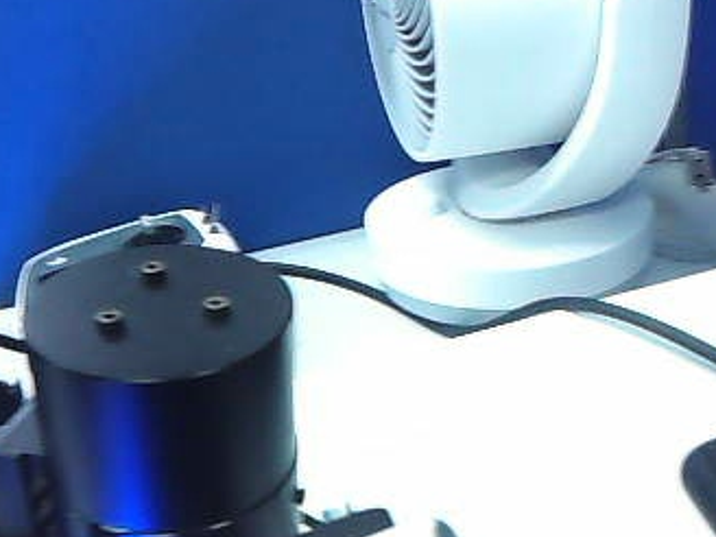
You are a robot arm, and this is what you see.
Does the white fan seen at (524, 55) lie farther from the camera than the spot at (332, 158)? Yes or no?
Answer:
no
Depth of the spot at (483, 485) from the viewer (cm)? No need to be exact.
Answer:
45 centimetres, roughly.
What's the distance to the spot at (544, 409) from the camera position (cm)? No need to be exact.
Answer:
50 centimetres from the camera.
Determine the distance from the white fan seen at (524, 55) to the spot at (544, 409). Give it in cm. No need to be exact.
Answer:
Close to 21 centimetres.
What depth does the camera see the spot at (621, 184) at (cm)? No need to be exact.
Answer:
The spot at (621, 184) sits about 64 centimetres away.
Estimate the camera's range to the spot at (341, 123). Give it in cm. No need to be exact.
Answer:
Roughly 81 centimetres from the viewpoint.
